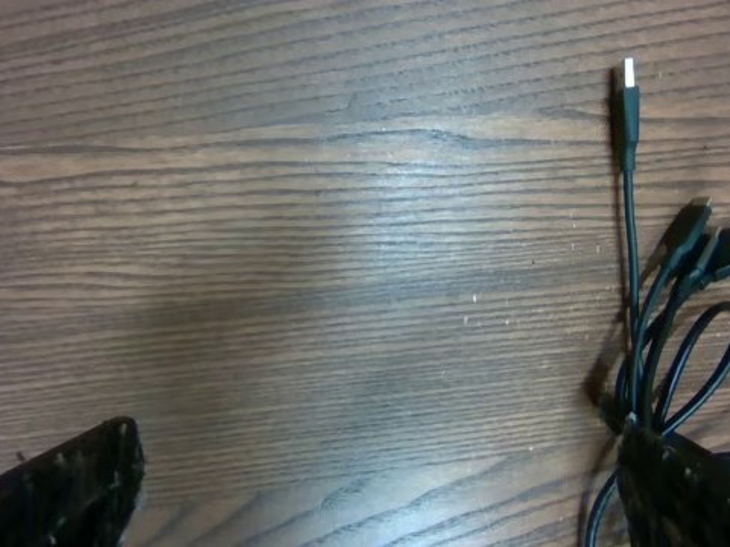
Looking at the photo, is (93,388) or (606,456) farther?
(606,456)

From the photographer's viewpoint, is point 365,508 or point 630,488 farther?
point 365,508

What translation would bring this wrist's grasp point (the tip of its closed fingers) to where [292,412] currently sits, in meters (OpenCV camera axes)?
(-0.036, 0.030, 0.134)

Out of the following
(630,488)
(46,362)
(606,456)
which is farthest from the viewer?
(606,456)

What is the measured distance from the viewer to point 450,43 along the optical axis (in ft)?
0.724

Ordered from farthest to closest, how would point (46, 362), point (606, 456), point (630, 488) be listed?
point (606, 456)
point (46, 362)
point (630, 488)

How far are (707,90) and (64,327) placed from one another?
31.8 centimetres

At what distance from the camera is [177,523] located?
22.9 centimetres

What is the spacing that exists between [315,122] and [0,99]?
13.0 cm

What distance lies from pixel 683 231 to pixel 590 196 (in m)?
0.046

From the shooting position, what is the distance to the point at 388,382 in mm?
231

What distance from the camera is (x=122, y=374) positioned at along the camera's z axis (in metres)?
0.222

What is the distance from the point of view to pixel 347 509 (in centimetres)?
23.5

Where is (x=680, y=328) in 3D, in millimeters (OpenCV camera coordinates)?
(158, 28, 239)

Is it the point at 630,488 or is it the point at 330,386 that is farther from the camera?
the point at 330,386

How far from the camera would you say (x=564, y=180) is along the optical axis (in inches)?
9.02

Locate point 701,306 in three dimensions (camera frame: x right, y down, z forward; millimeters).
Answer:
(169, 16, 239)

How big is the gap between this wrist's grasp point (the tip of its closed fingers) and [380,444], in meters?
0.146

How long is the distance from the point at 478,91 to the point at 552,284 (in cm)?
9.7

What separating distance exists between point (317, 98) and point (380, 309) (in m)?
0.098

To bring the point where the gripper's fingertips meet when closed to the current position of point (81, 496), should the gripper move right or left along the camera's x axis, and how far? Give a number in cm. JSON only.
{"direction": "left", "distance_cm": 4.8}

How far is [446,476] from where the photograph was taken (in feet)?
0.776

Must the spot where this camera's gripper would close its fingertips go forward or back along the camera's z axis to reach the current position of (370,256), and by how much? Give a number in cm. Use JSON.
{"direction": "forward", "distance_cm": 13.1}

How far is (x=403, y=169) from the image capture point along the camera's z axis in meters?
0.224

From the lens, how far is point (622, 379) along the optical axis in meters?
0.217

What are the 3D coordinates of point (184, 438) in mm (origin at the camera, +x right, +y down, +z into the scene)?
(-81, 75, 227)

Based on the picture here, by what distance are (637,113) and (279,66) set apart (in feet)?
0.527
